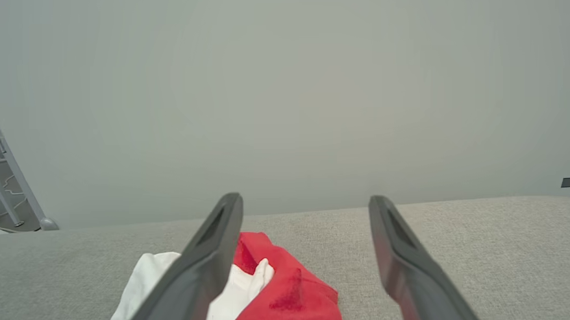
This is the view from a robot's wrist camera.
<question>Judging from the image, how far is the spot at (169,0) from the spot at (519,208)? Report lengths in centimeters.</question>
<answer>They're about 56.3 cm apart.</answer>
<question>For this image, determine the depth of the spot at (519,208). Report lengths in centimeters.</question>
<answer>Estimated at 36.2 cm.</answer>
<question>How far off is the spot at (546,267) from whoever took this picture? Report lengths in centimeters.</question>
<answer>It's 26.9 cm away.</answer>
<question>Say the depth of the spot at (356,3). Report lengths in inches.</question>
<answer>Roughly 18.0 in from the viewpoint.</answer>
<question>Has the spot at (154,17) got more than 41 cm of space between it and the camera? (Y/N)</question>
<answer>Y.</answer>
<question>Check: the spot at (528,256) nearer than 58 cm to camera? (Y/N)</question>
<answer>Y.</answer>
